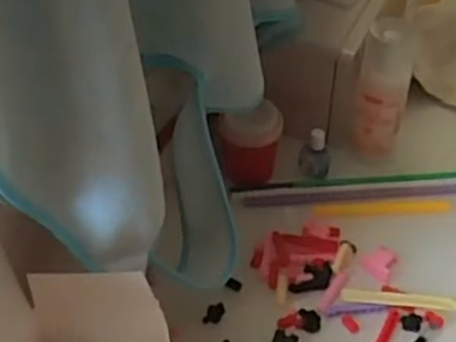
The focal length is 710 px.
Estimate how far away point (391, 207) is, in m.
0.663
